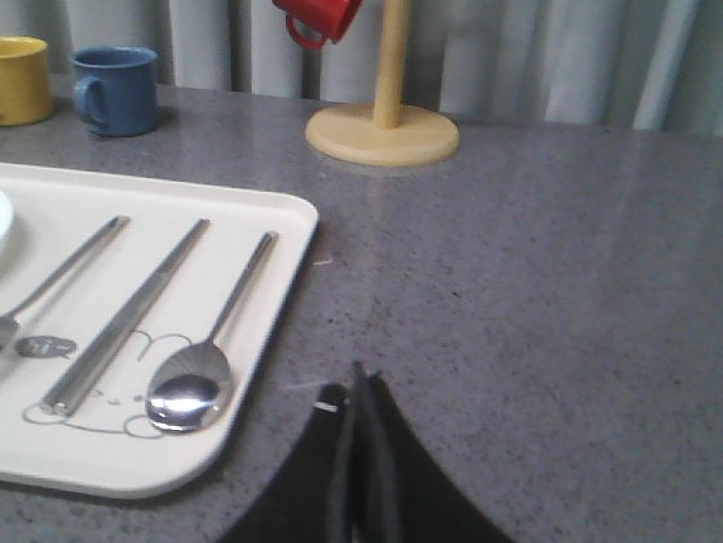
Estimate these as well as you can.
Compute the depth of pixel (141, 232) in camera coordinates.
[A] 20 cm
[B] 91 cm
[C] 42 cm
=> [C]
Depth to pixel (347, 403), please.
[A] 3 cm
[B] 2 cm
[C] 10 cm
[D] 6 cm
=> [C]
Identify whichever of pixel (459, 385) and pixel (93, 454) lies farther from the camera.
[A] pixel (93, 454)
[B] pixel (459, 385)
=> [B]
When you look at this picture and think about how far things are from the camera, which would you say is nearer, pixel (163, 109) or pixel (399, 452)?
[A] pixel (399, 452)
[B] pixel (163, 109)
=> [A]
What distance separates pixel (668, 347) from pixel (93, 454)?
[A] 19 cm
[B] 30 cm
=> [B]
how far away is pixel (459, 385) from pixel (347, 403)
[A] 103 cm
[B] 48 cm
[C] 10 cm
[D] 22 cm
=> [D]
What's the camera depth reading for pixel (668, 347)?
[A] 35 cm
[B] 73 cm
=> [A]
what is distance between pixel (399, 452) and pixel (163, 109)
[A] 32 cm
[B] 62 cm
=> [B]
